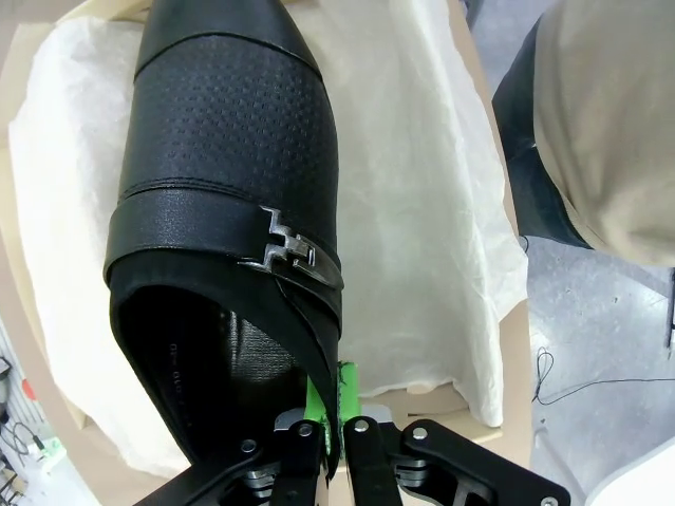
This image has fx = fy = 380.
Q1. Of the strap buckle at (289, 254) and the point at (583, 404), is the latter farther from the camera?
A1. Yes

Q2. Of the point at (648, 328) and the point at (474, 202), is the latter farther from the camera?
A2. No

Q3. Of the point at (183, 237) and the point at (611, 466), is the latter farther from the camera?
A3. Yes

